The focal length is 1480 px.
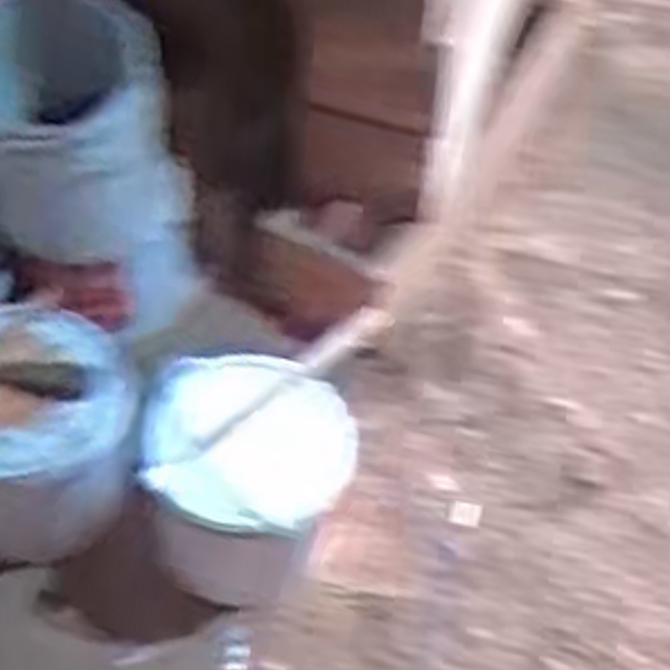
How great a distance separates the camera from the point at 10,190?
1.335 metres

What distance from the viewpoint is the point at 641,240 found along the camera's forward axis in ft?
5.390

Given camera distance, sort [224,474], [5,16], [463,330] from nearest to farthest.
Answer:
[224,474], [5,16], [463,330]

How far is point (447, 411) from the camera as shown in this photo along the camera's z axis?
154.6 centimetres

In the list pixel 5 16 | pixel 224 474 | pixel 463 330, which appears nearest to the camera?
pixel 224 474

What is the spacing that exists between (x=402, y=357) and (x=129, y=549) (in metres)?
0.346

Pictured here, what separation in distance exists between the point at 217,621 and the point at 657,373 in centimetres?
53.7

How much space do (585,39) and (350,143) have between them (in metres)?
0.415

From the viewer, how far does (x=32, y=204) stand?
1329 mm

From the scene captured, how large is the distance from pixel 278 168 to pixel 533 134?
0.302m

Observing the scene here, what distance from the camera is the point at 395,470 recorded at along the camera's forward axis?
1.517 metres

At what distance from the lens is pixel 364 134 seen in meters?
1.461

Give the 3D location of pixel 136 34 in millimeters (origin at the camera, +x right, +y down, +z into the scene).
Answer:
(-171, -260, 1301)

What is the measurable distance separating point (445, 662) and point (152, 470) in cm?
36.4

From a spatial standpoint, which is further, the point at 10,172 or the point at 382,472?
the point at 382,472

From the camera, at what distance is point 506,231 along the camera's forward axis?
5.326 feet

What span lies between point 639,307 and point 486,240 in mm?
184

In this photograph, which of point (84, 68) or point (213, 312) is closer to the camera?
point (84, 68)

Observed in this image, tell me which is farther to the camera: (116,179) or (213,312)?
(213,312)

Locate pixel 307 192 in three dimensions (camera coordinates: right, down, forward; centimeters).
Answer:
(-2.8, -15.0, 156.9)

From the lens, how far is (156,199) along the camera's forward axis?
1485 mm

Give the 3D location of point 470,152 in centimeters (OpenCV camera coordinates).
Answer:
(13.8, -18.6, 150.1)

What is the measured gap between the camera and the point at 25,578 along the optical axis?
1427 mm
